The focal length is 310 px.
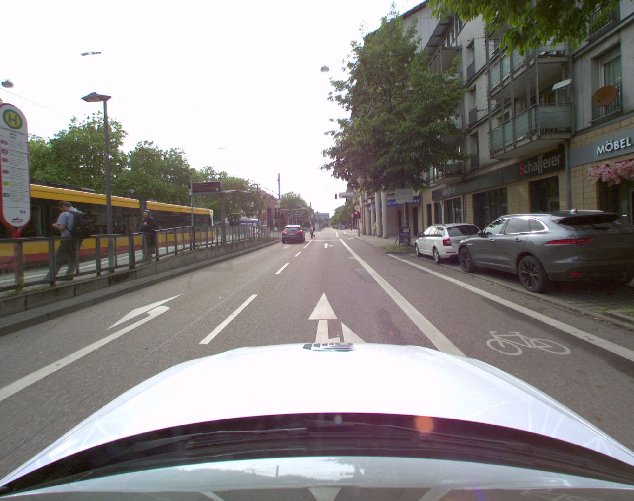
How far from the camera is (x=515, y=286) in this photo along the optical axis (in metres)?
6.89

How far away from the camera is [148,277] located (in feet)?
28.8

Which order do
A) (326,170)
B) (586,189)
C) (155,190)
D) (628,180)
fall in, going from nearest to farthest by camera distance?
1. (628,180)
2. (586,189)
3. (326,170)
4. (155,190)

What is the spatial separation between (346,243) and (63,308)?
2104 cm

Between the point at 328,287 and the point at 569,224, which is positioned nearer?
the point at 569,224

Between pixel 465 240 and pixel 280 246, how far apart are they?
16.4m

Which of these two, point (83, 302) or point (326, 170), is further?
point (326, 170)

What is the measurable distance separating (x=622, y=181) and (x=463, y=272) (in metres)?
6.21

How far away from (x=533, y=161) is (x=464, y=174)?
6708mm

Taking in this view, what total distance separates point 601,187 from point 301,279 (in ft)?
34.1

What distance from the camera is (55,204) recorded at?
6.44 meters

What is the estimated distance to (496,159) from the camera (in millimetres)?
15795

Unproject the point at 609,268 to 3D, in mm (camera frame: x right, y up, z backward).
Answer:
(5296, -315, -5476)

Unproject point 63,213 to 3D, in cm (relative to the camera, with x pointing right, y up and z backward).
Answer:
(-543, 80, -671)

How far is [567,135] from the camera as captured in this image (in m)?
10.6

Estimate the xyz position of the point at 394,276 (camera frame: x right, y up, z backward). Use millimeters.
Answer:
(2300, -728, -9085)

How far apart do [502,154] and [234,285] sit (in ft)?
41.6

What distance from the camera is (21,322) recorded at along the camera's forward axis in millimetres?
4911

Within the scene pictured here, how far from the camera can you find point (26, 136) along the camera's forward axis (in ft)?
18.8

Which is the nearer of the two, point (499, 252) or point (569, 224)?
point (569, 224)

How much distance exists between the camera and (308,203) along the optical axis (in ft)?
255

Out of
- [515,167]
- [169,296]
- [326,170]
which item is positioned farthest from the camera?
[326,170]

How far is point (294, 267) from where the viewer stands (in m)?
11.2
